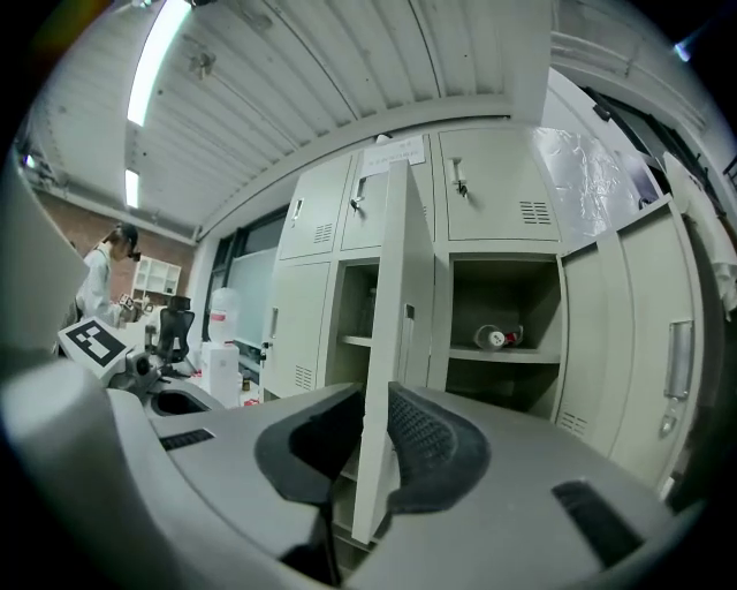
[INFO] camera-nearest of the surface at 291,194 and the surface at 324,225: the surface at 324,225
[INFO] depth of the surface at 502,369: 57.0 cm
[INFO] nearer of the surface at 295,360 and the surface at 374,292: the surface at 295,360
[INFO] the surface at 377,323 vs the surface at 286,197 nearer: the surface at 377,323
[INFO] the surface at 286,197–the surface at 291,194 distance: 12.8 cm
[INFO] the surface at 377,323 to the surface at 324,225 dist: 51.5 cm
